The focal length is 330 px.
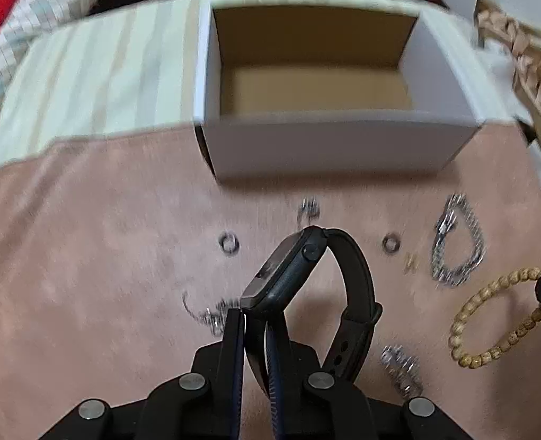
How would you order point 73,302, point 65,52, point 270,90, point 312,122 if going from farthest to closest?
1. point 65,52
2. point 270,90
3. point 73,302
4. point 312,122

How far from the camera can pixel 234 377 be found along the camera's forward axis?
0.075 meters

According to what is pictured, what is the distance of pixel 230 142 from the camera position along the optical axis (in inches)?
7.28

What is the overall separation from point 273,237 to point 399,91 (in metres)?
0.176

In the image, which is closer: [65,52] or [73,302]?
[73,302]

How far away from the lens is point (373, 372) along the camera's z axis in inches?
7.34

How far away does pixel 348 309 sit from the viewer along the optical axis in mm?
126

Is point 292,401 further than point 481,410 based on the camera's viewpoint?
No

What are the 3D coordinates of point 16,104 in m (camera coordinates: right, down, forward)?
(-0.274, -0.131, 0.258)

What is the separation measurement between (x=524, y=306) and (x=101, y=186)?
0.354 m

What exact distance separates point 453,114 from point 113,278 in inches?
10.51

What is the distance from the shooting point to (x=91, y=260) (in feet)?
0.678

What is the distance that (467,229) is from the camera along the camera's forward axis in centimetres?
22.2

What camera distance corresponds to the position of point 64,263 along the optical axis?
204mm

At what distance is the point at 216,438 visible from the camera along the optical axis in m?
0.058

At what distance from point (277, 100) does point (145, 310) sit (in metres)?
0.189

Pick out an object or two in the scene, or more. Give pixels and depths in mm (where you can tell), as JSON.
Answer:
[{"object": "black smartwatch", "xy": [306, 291]}, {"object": "thin necklace", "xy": [210, 313]}, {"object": "pink mat", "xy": [80, 275], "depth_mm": 202}, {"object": "small sparkly chain", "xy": [401, 369]}, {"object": "open white cardboard box", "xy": [329, 96], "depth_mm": 257}]

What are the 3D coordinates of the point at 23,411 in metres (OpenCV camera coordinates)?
(-0.188, 0.146, 0.162)
